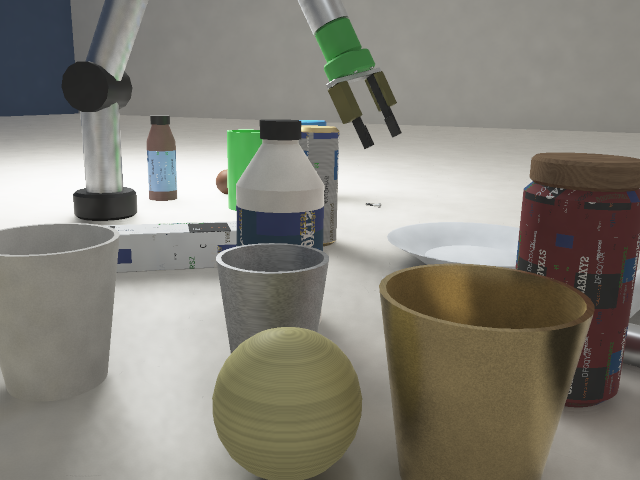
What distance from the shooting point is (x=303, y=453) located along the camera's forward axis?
243 mm

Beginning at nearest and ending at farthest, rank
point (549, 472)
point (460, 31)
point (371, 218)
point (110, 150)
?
point (549, 472)
point (110, 150)
point (371, 218)
point (460, 31)

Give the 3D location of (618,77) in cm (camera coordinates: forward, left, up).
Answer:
(311.2, -155.2, 84.5)

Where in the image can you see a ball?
[287, 404]

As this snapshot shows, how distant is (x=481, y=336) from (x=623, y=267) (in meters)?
0.146

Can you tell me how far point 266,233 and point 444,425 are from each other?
0.703ft

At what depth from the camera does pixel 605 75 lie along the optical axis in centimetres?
312.7

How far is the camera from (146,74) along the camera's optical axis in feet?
12.744

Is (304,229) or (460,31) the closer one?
(304,229)

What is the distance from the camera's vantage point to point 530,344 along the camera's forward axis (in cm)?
21.7

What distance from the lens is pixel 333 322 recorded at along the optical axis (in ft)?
1.510

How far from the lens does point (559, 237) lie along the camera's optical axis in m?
0.319

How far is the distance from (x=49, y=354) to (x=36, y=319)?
0.073 ft

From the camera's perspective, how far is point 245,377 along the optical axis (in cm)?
24.9

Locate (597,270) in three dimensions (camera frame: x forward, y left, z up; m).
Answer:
(0.316, -0.146, -0.016)

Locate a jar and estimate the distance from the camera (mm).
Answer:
(586, 252), 315 mm

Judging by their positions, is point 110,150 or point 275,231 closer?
point 275,231

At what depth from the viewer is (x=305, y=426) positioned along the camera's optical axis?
241 millimetres

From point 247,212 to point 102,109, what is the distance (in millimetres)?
450
